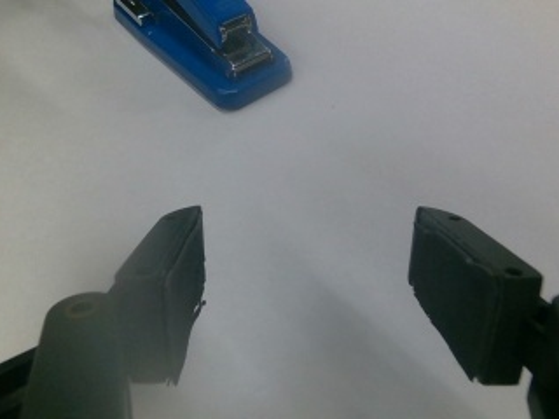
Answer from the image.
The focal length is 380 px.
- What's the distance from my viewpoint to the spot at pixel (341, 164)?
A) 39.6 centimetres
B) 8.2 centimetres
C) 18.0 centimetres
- C
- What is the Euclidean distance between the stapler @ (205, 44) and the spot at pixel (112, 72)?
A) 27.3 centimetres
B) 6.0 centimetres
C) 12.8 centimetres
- B
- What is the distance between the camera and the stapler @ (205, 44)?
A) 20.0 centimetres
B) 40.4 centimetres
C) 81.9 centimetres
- A
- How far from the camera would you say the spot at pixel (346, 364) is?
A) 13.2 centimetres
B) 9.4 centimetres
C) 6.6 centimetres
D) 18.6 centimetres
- A
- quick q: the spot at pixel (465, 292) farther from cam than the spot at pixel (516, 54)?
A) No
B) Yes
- A
